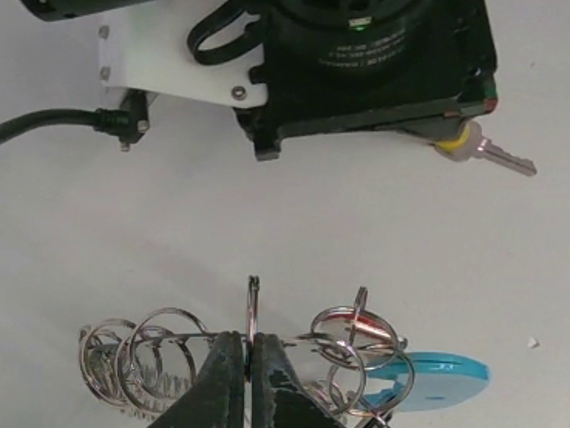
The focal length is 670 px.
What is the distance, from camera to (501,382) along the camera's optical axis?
30.8 centimetres

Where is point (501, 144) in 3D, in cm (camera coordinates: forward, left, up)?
(35.6, -11.2, 3.5)

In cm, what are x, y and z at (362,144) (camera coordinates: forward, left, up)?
(35.9, -4.0, 3.6)

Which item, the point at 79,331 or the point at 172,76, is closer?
the point at 172,76

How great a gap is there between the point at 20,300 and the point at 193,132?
0.417 feet

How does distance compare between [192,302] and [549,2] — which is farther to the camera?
[549,2]

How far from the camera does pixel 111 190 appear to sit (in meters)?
0.355

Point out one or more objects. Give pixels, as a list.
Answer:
- keyring (254, 298)
- small red tag (351, 322)

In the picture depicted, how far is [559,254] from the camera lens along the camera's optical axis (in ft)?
1.090

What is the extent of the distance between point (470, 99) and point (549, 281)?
0.397ft

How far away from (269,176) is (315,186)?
2.5cm

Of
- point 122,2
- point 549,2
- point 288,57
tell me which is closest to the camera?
point 122,2

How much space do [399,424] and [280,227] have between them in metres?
0.112

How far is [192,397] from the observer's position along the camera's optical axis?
102mm

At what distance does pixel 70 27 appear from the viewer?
0.397 meters

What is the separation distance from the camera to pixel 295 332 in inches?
12.63

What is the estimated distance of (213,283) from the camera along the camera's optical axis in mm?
332

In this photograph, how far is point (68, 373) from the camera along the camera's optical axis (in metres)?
0.317
